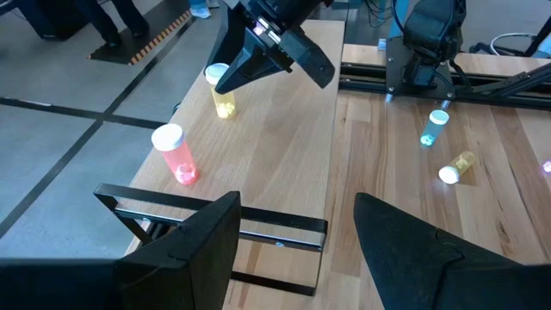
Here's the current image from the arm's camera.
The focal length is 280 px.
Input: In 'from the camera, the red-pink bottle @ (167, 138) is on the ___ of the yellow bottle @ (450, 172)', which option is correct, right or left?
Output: left
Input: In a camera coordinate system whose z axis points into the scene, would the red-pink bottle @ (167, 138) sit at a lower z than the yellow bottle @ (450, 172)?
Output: yes
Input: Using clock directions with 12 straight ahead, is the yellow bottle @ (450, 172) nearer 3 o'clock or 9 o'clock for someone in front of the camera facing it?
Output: 9 o'clock
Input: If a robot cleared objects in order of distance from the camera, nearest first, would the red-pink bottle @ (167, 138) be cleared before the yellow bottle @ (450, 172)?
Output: yes
